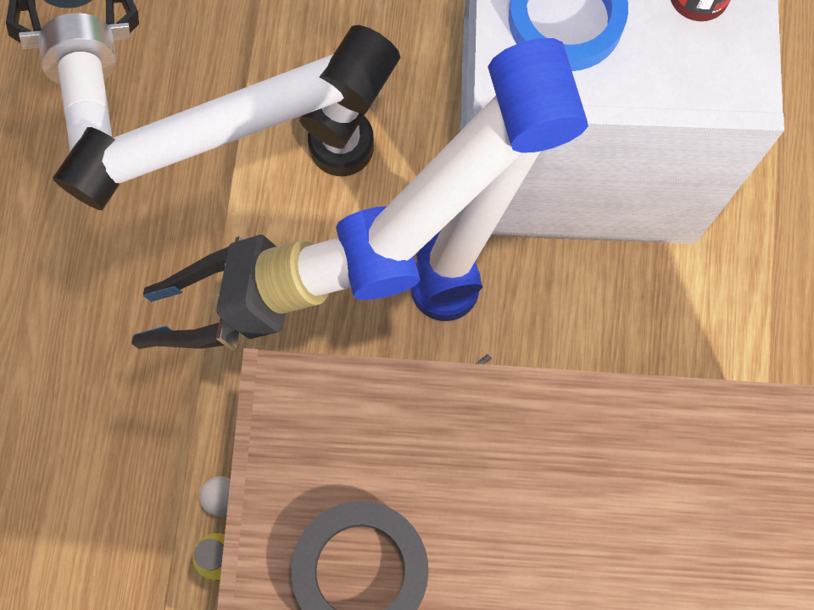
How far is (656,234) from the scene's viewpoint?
1.38 m

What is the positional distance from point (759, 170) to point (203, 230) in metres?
1.08

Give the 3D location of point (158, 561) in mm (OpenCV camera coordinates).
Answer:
(-414, 428, 2028)

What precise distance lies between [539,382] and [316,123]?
1.328 feet

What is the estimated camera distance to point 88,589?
79.39 inches

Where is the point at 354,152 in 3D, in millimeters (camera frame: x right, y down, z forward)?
(-61, -175, 1397)

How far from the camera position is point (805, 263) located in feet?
7.09

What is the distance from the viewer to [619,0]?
3.560 ft

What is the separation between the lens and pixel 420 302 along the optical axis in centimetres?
135.6

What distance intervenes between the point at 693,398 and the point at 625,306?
1.041ft

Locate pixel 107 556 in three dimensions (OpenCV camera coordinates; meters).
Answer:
(-0.500, 0.420, 2.030)

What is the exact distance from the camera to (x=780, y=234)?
85.56 inches

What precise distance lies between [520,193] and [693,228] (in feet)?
0.73

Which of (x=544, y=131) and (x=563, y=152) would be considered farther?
(x=563, y=152)

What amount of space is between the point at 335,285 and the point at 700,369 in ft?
1.64

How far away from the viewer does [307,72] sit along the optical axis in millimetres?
1183

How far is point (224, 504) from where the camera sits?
1294 millimetres

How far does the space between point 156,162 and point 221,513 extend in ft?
1.25

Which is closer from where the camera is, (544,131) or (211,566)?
(544,131)

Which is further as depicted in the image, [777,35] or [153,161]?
[153,161]

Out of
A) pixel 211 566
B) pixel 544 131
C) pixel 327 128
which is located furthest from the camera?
pixel 327 128

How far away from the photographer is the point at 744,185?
142.6 centimetres

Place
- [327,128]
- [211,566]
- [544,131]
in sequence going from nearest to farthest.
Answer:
[544,131] < [211,566] < [327,128]
